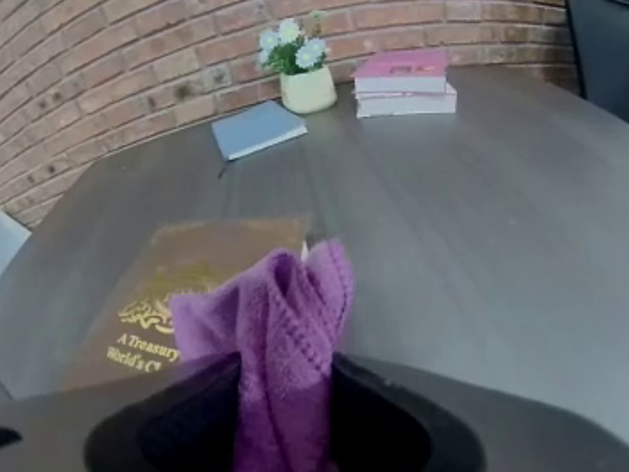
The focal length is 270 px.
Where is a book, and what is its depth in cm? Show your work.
Pixel: (264, 126)
Opposite edges: (217, 143), (292, 114)
Size in the image = √((292 − 217)² + (143 − 114)²) = 80 px
True size ≈ 15.2 cm
Distance from the camera = focal length × true size / size in the image = 270 × 15.2 / 80 = 51.3 cm
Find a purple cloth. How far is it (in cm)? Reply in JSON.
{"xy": [280, 314], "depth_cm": 9.3}
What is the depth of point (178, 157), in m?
0.514
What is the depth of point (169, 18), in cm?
49.7
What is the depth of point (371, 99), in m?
0.429
